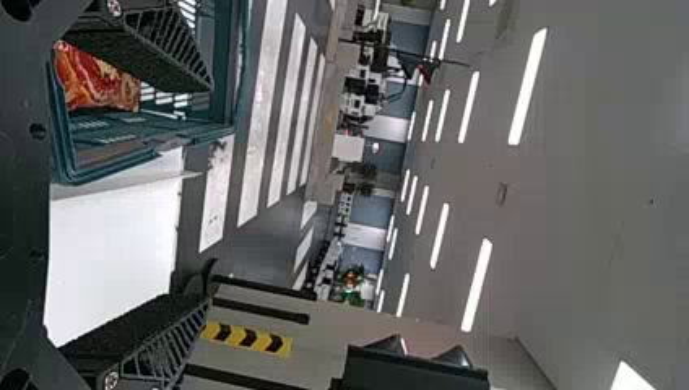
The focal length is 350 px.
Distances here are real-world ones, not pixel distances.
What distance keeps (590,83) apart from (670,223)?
1.43 meters

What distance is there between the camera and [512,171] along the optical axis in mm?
3933

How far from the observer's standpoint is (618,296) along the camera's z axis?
2.07 metres

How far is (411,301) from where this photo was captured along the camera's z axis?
25.801 feet

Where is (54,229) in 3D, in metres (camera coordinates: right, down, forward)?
(-0.345, 0.044, 0.414)

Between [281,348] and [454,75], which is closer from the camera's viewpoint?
[281,348]

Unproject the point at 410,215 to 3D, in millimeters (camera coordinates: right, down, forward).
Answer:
(1929, 647, 10388)

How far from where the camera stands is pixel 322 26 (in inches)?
213.74

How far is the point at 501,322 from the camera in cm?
348.0

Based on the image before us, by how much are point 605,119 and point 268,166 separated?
308.1cm

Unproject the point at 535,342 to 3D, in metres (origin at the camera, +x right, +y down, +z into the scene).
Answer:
(1.545, 1.207, 2.832)

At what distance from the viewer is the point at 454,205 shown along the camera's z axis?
608.1 cm

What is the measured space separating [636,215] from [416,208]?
24.200ft

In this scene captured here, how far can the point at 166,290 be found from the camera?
70.0 centimetres

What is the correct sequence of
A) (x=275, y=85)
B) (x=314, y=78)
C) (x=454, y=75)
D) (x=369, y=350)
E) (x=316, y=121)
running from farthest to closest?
(x=454, y=75), (x=316, y=121), (x=314, y=78), (x=275, y=85), (x=369, y=350)

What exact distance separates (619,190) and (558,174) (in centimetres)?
78.3

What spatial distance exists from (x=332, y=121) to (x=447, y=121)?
2604mm

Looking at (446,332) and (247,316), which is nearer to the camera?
(247,316)

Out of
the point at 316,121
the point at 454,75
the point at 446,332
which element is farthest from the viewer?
the point at 454,75

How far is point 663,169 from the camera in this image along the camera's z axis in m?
1.93

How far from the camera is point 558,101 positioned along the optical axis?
10.626 feet

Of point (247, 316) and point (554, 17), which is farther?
point (554, 17)

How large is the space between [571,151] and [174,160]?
3.12 meters
